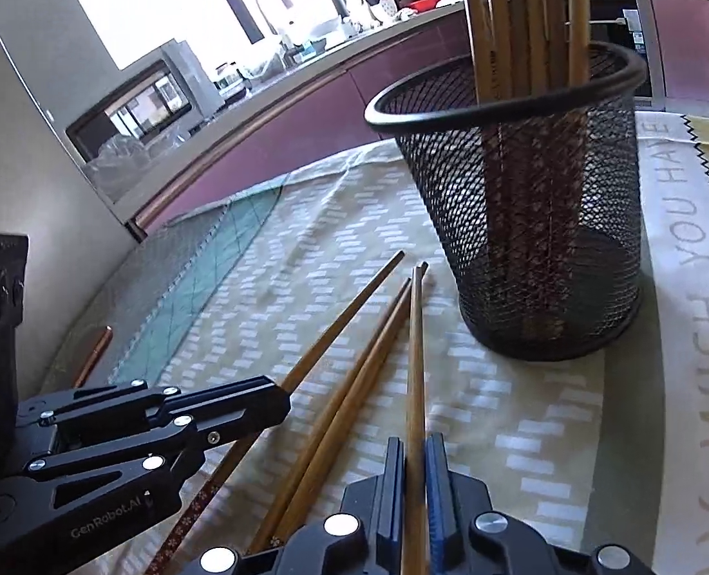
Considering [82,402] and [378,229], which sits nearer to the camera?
[82,402]

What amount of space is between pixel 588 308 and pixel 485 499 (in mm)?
74

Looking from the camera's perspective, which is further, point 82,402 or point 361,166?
point 361,166

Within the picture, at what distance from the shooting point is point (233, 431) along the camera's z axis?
14.3 centimetres

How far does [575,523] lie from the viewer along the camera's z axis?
0.085 m

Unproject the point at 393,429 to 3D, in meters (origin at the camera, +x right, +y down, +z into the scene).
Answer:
(0.014, 0.054, 0.142)

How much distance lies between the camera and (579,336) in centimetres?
12.2

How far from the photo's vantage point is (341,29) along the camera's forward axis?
1.723 m

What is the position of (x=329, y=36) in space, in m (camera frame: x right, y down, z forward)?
(-0.164, -1.231, 1.644)

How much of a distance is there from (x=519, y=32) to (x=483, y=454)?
15.6 centimetres

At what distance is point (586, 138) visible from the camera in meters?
0.080

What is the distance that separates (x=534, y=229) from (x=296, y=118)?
91.5 cm

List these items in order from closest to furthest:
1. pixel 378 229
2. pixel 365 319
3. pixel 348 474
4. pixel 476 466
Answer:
pixel 476 466 < pixel 348 474 < pixel 365 319 < pixel 378 229

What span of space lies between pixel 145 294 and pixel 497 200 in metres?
0.403

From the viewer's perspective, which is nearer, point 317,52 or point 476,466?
point 476,466

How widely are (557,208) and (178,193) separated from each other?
72.6 cm

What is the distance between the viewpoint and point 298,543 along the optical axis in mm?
67

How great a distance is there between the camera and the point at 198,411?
145mm

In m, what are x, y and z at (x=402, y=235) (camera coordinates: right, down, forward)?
(0.028, -0.031, 0.236)

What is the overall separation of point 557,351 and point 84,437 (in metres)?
0.200

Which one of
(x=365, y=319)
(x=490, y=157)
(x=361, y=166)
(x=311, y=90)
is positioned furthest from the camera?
(x=311, y=90)

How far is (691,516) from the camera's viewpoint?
66 mm

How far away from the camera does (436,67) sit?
0.138 metres
